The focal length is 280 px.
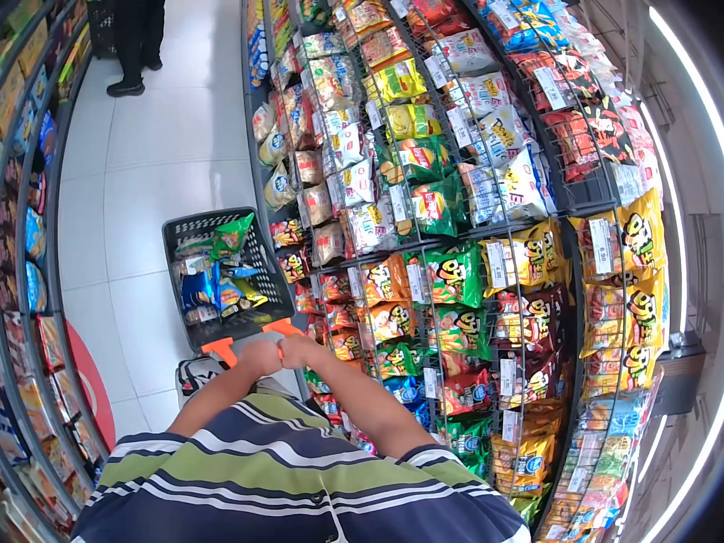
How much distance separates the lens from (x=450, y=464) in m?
0.280

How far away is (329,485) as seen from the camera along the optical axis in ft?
0.724

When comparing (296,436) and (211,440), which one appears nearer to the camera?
(211,440)

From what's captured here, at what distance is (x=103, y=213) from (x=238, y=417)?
1385 millimetres

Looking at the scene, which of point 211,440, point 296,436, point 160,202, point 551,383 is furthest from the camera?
point 160,202

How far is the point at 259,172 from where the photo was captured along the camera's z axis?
142.7cm

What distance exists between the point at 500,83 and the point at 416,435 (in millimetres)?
866

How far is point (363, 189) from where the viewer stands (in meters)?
0.909

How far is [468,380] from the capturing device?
2.744 feet

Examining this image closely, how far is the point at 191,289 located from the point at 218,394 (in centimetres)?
65.4

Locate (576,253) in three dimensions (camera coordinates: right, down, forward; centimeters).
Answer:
(46.4, -3.8, 46.6)

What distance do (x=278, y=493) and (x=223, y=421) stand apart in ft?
0.553

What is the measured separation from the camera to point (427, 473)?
0.258 metres

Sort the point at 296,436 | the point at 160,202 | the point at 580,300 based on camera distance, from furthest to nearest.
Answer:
the point at 160,202 → the point at 580,300 → the point at 296,436

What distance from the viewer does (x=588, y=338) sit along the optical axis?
1.424 feet

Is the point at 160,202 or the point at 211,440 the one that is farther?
the point at 160,202

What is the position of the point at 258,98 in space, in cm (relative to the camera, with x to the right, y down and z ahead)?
(-64.9, -113.6, 146.2)

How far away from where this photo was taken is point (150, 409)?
978 millimetres

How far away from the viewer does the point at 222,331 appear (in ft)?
2.855

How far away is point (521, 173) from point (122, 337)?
1689 mm

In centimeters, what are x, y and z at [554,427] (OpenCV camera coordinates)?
(60.3, 46.8, 59.9)

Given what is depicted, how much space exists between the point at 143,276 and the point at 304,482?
1351 mm

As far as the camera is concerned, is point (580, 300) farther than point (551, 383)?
No
